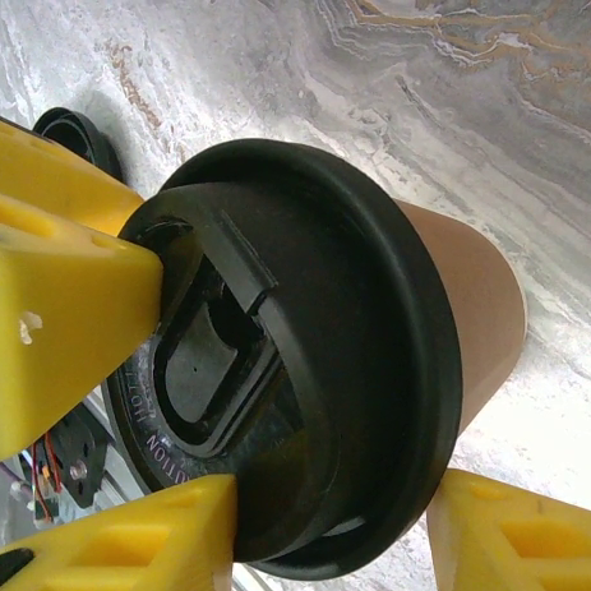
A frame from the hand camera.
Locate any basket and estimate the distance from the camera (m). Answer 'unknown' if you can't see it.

unknown

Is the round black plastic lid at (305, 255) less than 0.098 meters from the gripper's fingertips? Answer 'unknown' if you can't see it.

Yep.

